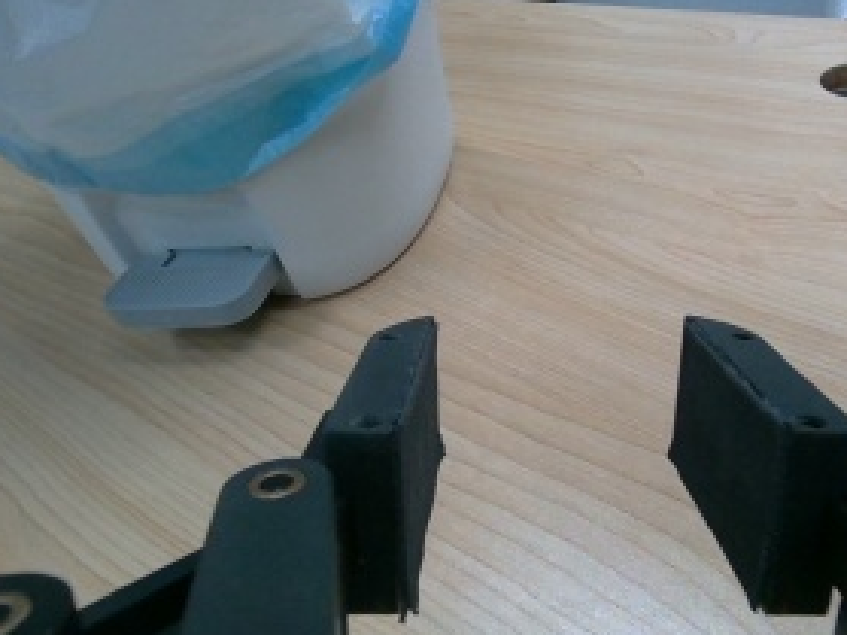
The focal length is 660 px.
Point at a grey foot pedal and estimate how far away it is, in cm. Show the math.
Position in the image: (189, 290)
Edges: (113, 288), (271, 288)
Apparent size = 271 - 113 = 158 px
Physical size ≈ 6.8 cm
Distance = focal length · physical size / apparent size = 660 · 6.8 / 158 = 28.4 cm
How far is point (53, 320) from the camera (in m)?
0.318
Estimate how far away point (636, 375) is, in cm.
23.4
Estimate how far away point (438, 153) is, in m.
0.331
